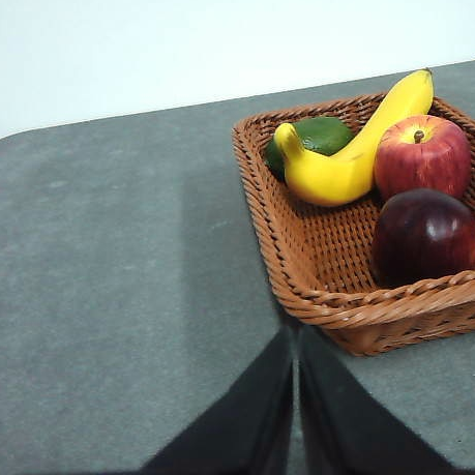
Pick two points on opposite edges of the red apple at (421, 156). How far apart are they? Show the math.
Actual span ≈ 6.6 cm
Edges: (376, 158), (471, 155)
Apparent span = √((471 - 376)² + (158 - 155)²) = 95 px
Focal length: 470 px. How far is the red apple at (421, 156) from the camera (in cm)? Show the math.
Depth = focal length × actual span / apparent span = 470 × 6.6 / 95 = 32.7 cm
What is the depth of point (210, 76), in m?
0.693
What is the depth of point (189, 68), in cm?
68.1
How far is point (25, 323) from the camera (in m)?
0.320
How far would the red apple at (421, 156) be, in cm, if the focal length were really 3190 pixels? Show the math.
Depth = focal length × actual span / apparent span = 3190 × 6.6 / 95 = 221.6 cm
